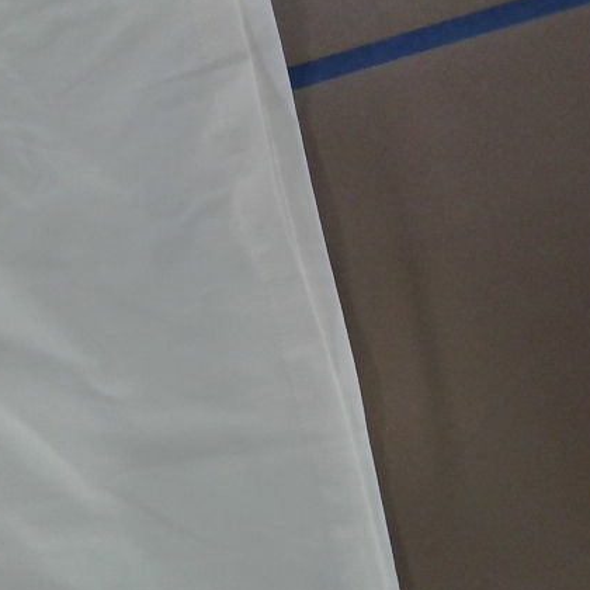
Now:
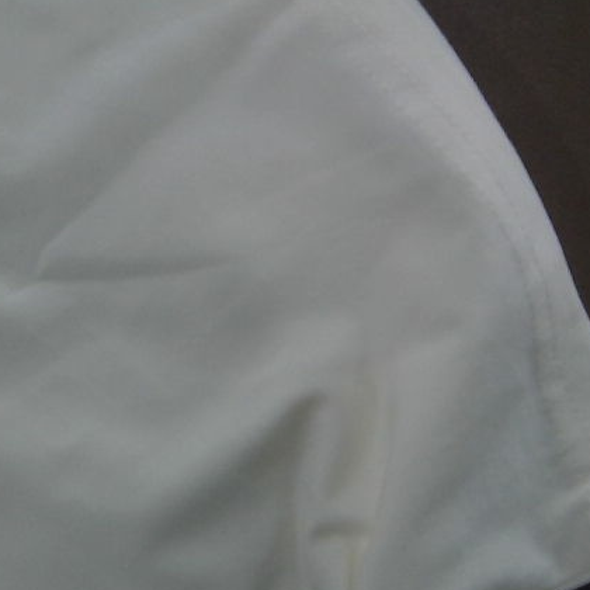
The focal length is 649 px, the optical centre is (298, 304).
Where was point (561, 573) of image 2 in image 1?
out of view
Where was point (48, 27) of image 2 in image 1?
[206, 396]
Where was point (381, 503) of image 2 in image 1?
out of view
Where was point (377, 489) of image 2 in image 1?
out of view
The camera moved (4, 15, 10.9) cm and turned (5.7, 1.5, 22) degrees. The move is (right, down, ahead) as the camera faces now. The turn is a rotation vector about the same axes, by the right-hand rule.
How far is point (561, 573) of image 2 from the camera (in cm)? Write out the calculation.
Match in image 1: out of view, so can't triangulate
Depth ~ 14.3 cm
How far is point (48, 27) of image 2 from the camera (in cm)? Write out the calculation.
Match in image 1: (206, 396)
Lens distortion: small
Corrected for the turn = (206, 396) rotated by (-5.7, -1.5, -22) degrees = (242, 494)
Disparity in y = 494 - 27 = 467 px
Pixels from centre = 494 - 304 = 190 px
Depth = (focal length * move down - pixels from centre * move ahead) / disparity = (649 * 15 - 190 * 10.9) / 467 = (9735 - 2071) / 467 = 7664 / 467 = 16.4 cm
